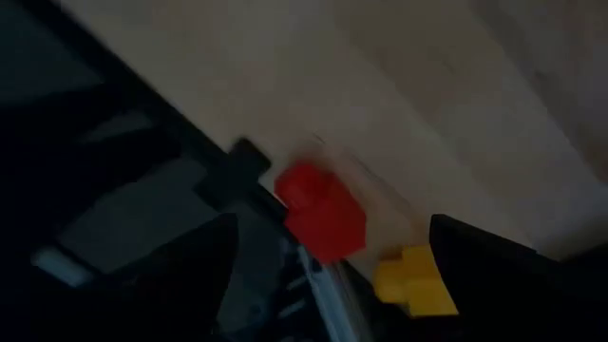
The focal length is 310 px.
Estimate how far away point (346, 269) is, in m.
0.217
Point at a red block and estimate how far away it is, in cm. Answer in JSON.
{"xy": [322, 211], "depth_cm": 17.0}
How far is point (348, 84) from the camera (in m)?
0.162
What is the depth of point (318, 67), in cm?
16.1
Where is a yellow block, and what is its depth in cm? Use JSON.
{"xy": [410, 279], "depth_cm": 18.9}
